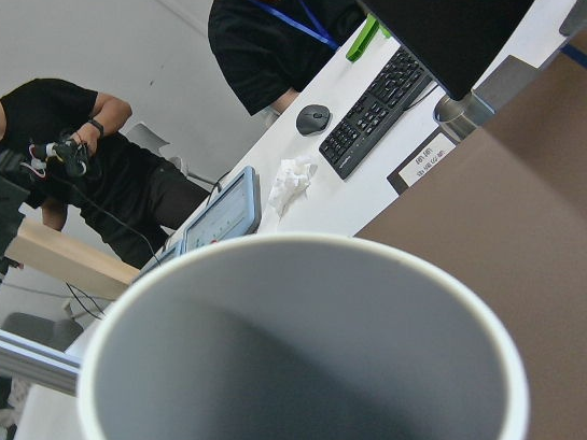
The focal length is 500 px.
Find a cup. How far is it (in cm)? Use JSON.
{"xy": [307, 387], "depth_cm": 14.9}
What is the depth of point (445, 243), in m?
0.551
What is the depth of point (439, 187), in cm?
59.5
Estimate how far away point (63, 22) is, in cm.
226.4
